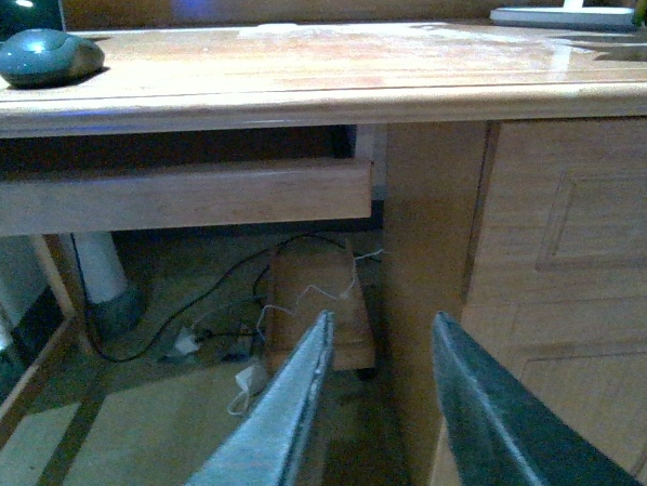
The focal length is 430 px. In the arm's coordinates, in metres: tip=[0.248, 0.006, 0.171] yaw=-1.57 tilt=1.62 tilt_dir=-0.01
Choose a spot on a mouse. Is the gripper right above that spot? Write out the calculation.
Mouse: pixel (49, 55)
Spot straight below the gripper: (378, 345)
Offset right in the picture ≈ -0.240 m
Offset up in the picture ≈ 0.285 m
Picture right, in the arm's axes = (cos(yaw), sin(yaw)) = (cos(-1.57), sin(-1.57)) = (0.001, -1.000)
Picture up, in the arm's axes = (-sin(yaw), cos(yaw)) = (1.000, 0.001)
Move = offset right × picture right + offset up × picture up = -0.240 × (0.001, -1.000) + 0.285 × (1.000, 0.001) = (0.285, 0.240) m
Target = tip + move = (0.248, 0.006) + (0.285, 0.240) = (0.533, 0.246) m
Distance to move = √(0.285² + 0.240²) = 0.373 m
Lined up (within 0.02 m)? 0.373 ≥ 0.02, so no
